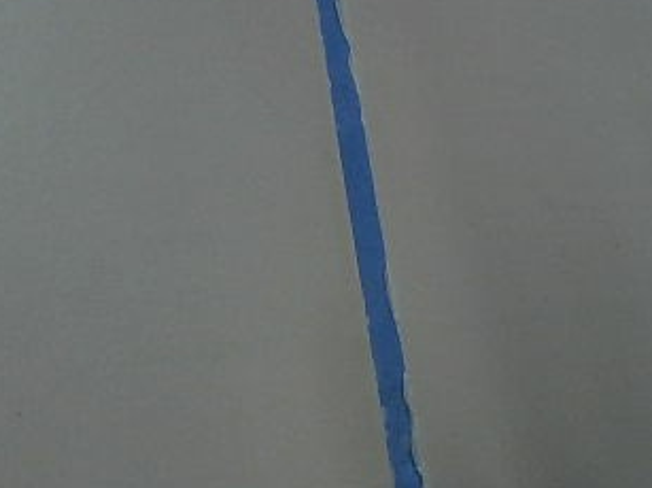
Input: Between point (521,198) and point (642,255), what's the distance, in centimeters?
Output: Roughly 4.8 cm
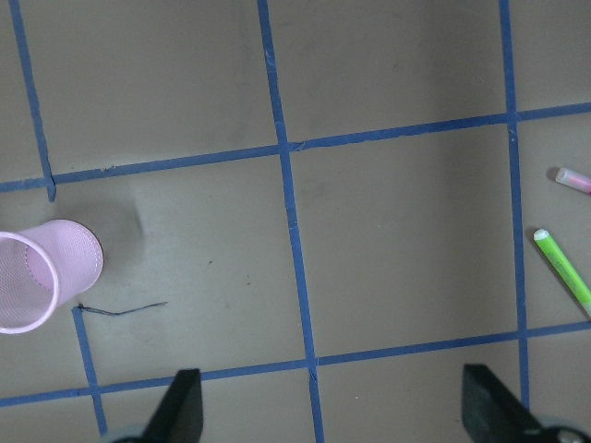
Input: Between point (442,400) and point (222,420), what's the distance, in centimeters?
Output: Roughly 25.4 cm
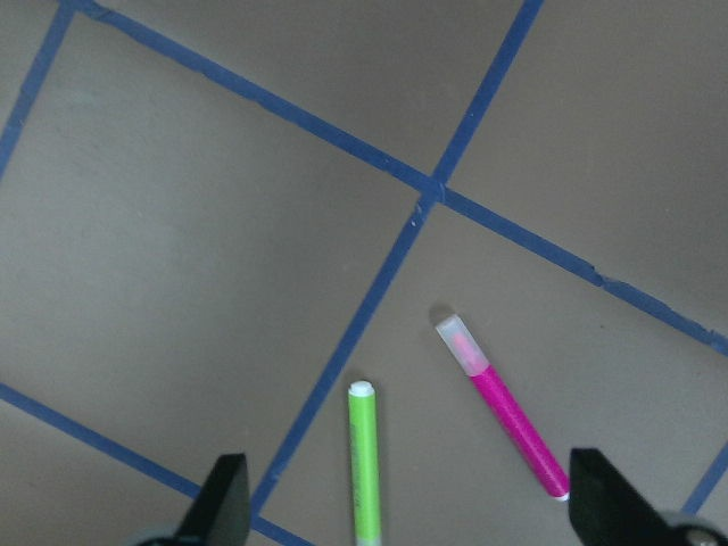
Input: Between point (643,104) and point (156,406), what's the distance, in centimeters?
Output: Roughly 34.2 cm
